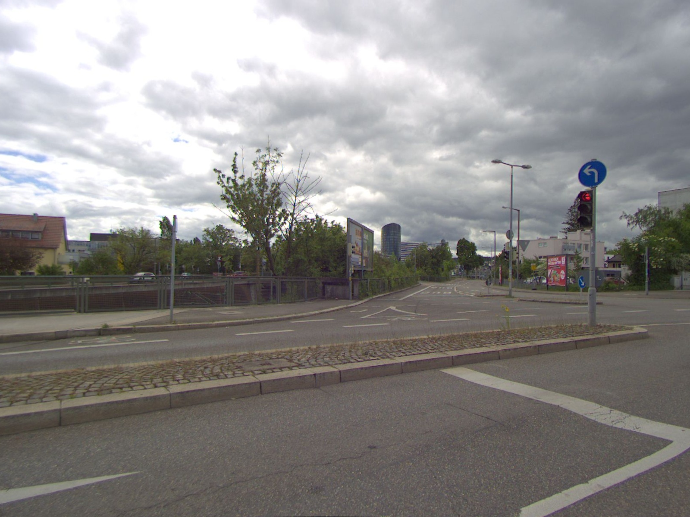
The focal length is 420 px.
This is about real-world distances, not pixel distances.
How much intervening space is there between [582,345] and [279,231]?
55.3 ft

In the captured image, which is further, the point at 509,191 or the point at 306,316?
the point at 509,191

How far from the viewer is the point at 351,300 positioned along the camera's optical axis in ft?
64.6

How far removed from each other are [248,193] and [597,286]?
31554mm

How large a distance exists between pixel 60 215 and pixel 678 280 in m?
79.4

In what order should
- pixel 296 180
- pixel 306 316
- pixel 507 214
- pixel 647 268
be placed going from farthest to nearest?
pixel 647 268
pixel 507 214
pixel 296 180
pixel 306 316

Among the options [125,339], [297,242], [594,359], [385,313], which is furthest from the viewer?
[297,242]

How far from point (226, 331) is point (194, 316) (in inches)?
95.1

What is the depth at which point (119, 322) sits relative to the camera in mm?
10369

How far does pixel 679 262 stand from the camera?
120 feet

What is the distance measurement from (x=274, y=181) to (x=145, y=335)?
9294mm

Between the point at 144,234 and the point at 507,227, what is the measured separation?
216 feet

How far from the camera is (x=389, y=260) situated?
48.1 m

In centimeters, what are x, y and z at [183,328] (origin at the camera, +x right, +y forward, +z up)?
(-409, 1055, -170)

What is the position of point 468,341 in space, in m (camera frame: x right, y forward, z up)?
(2.13, 7.42, -1.37)

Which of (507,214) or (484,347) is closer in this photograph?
(484,347)

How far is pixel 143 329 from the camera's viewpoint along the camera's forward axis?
10.4 metres

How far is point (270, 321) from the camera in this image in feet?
39.9

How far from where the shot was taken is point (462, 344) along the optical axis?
7072mm

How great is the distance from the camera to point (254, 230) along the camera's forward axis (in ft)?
63.3

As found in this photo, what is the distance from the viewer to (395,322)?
11.7m

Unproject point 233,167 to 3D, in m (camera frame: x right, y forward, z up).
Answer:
(-4.67, 17.55, 3.64)
